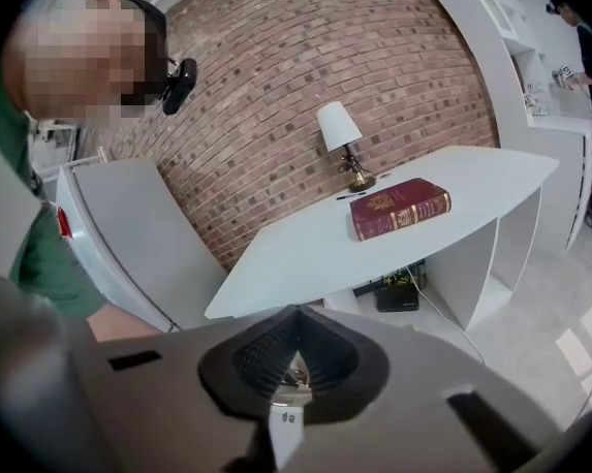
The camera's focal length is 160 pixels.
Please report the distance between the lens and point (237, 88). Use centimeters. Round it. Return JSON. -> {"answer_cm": 56}
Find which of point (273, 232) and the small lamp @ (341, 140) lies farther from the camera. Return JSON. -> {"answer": "point (273, 232)"}
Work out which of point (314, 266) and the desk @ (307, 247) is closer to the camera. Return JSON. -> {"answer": "point (314, 266)"}
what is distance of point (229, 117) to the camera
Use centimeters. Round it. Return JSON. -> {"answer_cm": 64}
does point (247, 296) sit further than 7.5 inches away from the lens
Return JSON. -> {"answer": true}
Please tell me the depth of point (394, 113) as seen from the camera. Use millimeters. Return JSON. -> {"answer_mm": 556}
